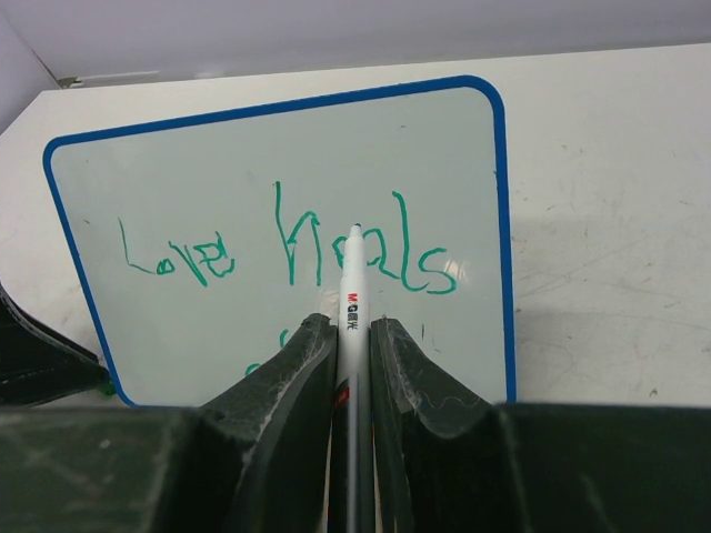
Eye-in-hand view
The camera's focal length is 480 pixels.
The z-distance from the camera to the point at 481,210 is 10.4 in.
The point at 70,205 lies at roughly 13.1 in from the camera.
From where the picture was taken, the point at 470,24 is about 24.0 in away.
